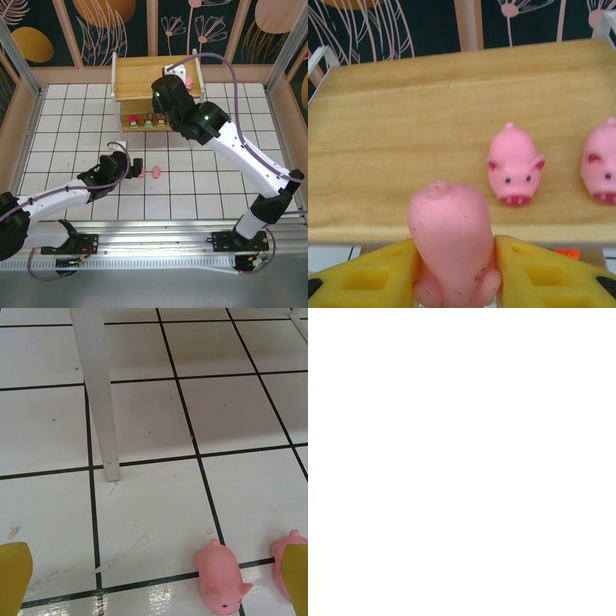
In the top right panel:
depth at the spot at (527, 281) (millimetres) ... 62
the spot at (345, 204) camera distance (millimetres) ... 175
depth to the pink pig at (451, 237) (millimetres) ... 77
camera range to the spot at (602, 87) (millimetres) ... 214
